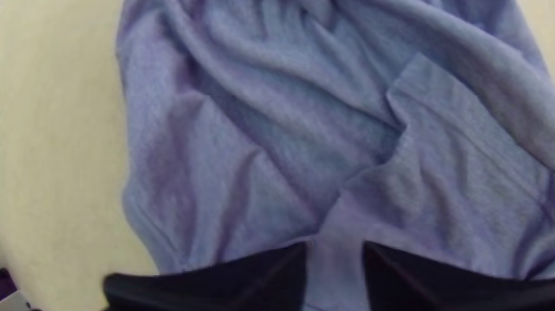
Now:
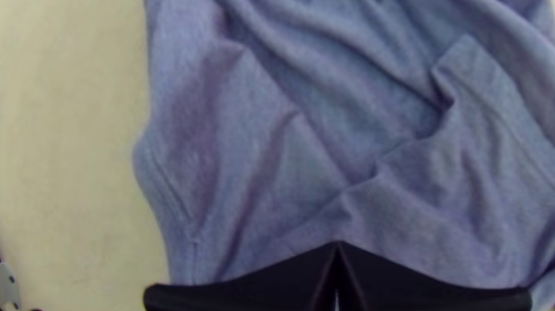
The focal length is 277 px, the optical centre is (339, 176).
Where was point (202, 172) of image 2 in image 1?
[180, 211]
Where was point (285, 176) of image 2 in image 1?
[255, 208]
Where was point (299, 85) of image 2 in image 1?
[261, 123]
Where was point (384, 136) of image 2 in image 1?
[344, 164]
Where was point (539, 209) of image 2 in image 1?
[515, 218]
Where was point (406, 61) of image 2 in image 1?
[361, 88]
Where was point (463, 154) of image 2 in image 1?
[424, 174]
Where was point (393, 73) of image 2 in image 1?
[348, 101]
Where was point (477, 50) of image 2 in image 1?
[432, 69]
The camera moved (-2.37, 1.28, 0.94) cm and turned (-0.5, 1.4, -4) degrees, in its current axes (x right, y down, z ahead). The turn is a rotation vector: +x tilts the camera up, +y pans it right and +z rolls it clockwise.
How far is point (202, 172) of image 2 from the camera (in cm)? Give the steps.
Same point in image 1: (180, 211)
Lens distortion: too large to triangulate
Depth ≈ 11.0 cm
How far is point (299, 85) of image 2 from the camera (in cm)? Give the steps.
Same point in image 1: (261, 123)
Lens distortion: small
Without the rotation = (261, 123) rotated by (0.5, -1.4, 4) degrees = (258, 115)
Shift in x = 258 - 299 = -41 px
Pixels from centre = 258 - 339 = -81 px
Depth = (focal length × move right - pixels from centre × move ahead) / shift = (277 × (-2.37) - (-81) × 0.94) / (-41) = (-656.49 - (-76.14)) / (-41) = -580.35 / (-41) = 14.2 cm
